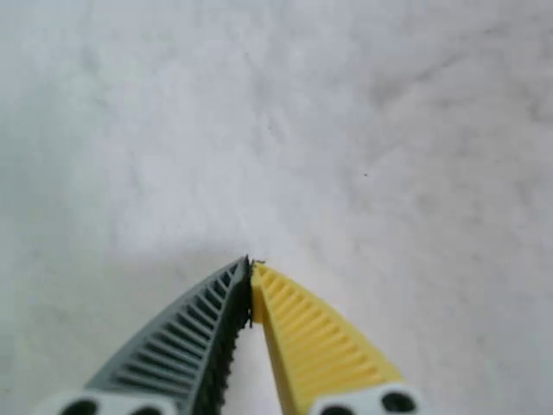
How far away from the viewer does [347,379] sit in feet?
0.27

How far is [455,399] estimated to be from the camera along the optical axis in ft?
0.42

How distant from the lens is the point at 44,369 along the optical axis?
0.449ft

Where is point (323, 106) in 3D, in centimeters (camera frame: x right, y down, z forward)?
(1.7, -3.8, 14.4)

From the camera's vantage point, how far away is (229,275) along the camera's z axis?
0.12 metres

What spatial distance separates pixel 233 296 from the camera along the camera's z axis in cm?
10.9

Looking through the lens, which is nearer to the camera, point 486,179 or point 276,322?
point 276,322

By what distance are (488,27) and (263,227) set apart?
0.365 feet

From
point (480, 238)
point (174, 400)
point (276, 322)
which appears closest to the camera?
point (174, 400)

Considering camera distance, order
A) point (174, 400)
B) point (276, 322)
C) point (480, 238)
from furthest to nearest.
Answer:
point (480, 238), point (276, 322), point (174, 400)

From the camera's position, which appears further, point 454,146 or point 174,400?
point 454,146

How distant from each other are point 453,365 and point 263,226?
79mm

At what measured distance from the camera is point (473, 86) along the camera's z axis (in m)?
0.14

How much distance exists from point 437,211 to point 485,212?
1.6cm

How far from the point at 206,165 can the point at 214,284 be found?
49 mm

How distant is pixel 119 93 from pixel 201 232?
0.205 feet

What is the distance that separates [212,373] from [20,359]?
9.3 centimetres

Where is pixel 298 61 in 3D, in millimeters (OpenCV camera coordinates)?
(8, -55, 147)

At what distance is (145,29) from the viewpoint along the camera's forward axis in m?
0.15

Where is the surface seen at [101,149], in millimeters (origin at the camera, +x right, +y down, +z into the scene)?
(-66, -22, 147)

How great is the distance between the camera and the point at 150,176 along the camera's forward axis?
0.474 ft

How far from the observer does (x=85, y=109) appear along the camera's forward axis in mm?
150

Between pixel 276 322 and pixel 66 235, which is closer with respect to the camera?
pixel 276 322
